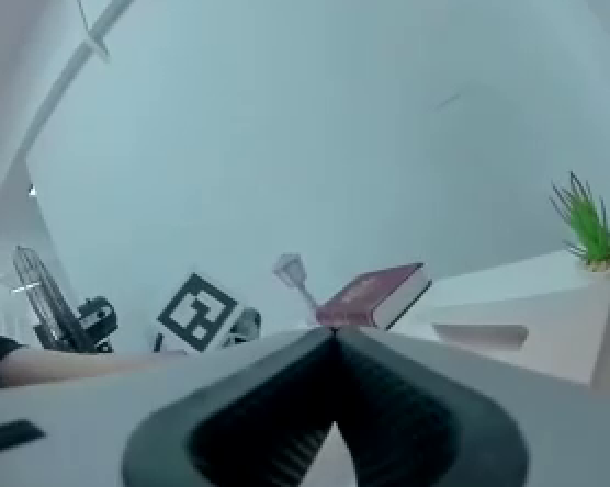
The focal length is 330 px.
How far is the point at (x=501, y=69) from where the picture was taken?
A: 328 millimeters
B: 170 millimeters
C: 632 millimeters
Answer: C: 632 millimeters
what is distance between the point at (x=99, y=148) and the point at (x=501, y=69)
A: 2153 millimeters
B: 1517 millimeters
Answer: B: 1517 millimeters
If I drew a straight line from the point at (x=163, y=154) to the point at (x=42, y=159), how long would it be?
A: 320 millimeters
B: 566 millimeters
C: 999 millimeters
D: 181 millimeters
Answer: C: 999 millimeters
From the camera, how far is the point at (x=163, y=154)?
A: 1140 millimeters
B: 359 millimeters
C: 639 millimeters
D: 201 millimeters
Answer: A: 1140 millimeters
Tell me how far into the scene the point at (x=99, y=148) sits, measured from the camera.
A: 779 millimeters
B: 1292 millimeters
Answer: B: 1292 millimeters
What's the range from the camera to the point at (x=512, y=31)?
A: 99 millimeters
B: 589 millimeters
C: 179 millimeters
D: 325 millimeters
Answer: B: 589 millimeters
